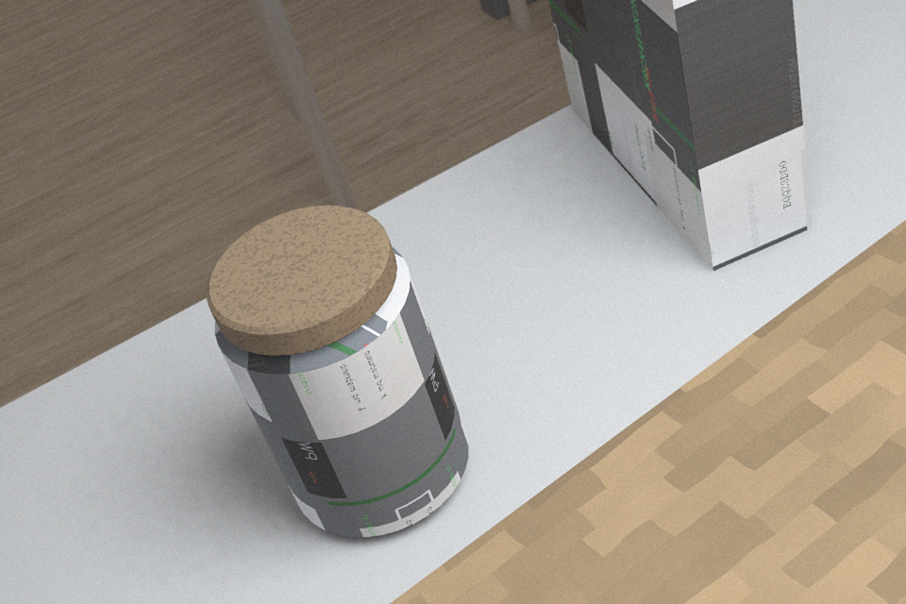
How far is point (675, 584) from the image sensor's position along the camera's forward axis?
0.519 meters

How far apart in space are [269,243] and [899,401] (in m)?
0.272

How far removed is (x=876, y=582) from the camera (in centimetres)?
49.8

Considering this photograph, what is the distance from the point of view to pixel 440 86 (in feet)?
6.744

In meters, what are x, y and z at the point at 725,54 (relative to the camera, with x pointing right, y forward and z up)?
(0.118, 0.573, 0.107)

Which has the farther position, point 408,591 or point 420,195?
point 420,195

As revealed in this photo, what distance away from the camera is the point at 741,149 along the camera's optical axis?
1.990 feet

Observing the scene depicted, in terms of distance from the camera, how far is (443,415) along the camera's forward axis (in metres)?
0.557

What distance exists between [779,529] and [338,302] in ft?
0.646

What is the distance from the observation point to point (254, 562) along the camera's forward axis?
0.580 meters

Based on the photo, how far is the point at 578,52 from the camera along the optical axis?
714 millimetres

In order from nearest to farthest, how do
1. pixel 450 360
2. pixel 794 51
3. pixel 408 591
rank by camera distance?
pixel 408 591 < pixel 794 51 < pixel 450 360

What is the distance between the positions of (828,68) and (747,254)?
162 mm

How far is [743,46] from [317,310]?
0.224m

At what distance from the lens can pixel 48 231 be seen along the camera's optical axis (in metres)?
2.021

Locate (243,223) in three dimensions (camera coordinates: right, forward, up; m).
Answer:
(-0.303, 1.912, 0.114)

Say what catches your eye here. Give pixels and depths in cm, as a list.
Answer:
- jar [340, 369]: 50.4 cm

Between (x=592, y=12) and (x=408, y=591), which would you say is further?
(x=592, y=12)
